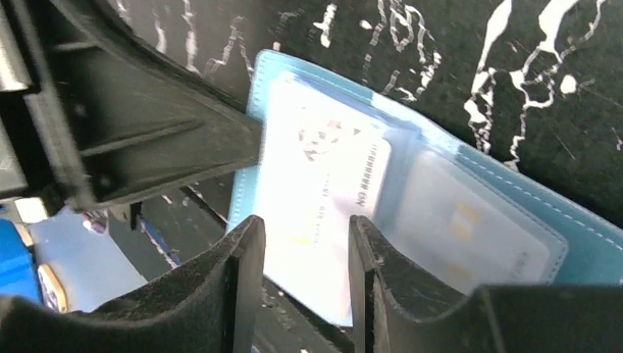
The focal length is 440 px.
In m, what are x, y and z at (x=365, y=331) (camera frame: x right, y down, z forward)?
(0.013, 0.038, 0.107)

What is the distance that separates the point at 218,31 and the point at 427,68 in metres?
0.120

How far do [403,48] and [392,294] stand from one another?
0.326ft

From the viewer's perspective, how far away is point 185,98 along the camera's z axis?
181 millimetres

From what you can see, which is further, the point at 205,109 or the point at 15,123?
the point at 205,109

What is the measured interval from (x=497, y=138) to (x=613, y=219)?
0.039m

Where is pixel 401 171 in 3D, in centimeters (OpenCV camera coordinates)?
(3.1, -0.2, 15.2)

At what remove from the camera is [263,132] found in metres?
0.192

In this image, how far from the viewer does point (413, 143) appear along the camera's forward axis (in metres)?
0.150

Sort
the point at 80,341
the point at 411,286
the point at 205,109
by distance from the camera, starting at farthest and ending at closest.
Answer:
1. the point at 205,109
2. the point at 411,286
3. the point at 80,341

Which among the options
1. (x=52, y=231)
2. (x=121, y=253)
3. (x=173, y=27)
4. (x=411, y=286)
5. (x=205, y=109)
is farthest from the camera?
(x=52, y=231)

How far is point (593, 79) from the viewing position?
113 mm

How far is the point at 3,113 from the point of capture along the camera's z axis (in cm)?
15.3

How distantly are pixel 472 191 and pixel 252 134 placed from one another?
97mm

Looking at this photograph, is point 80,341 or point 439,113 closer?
point 80,341

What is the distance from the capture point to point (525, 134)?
0.424ft

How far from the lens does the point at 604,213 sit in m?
0.120

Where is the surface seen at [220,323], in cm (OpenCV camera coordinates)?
(-1.9, 3.0, 9.2)

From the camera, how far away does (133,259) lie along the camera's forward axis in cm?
39.7

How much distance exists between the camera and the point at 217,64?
231 millimetres

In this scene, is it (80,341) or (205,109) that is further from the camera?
(205,109)

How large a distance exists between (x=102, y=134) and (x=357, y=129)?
0.101 m
